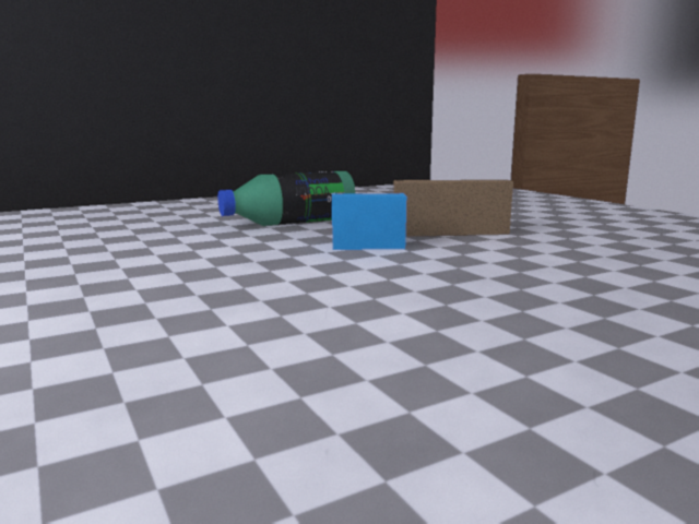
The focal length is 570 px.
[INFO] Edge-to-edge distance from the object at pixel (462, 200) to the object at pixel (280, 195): 77 mm
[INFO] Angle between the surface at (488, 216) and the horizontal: 90 degrees
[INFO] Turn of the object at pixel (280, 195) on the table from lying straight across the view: 26 degrees
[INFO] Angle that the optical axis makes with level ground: 14 degrees
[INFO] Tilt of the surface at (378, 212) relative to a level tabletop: 90 degrees
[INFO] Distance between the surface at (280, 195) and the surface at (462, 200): 207 mm
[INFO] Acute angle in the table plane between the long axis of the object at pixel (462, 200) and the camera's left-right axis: 5 degrees
